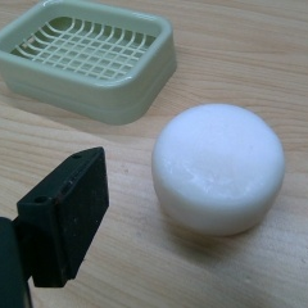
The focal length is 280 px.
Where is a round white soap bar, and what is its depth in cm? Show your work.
Pixel: (218, 167)
Endpoints: (151, 169), (284, 169)
Size in pixels = 284 - 151 = 133 px
Real size: about 6.2 cm
Depth = focal length * real size / size in pixels = 280 * 6.2 / 133 = 13.1 cm
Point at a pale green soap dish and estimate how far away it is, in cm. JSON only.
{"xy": [85, 59], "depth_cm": 20.9}
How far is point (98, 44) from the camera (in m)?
0.224
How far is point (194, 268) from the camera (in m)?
0.137
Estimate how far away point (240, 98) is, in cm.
20.3
